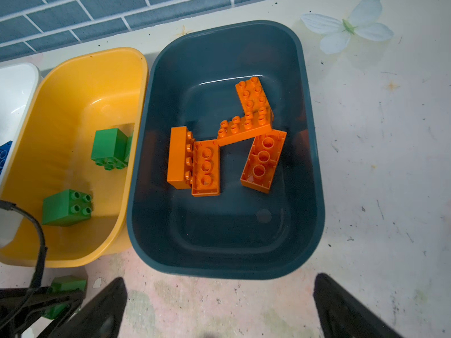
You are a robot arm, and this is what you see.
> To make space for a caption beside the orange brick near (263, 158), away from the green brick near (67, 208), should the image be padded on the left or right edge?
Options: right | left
right
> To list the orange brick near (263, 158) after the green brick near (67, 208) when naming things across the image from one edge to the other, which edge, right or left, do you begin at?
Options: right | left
left
